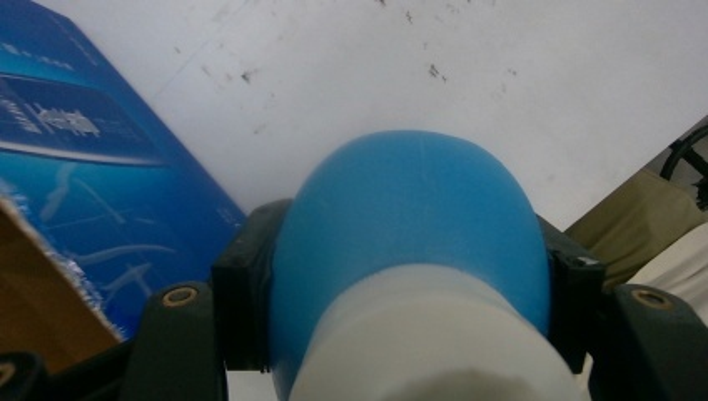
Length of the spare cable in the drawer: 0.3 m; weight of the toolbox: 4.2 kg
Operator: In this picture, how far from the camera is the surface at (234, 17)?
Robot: about 27.7 cm
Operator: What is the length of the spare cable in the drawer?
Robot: The spare cable in the drawer is 0.3 m long.
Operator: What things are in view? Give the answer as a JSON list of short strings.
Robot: ["blue object with a white top", "black gripper jaws", "blue printed cardboard box", "white scuffed surface", "khaki fabric"]
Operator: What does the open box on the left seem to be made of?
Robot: It seems to be made of cardboard.
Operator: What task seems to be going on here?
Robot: gripping a rounded object
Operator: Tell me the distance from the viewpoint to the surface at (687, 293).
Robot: about 36.5 cm
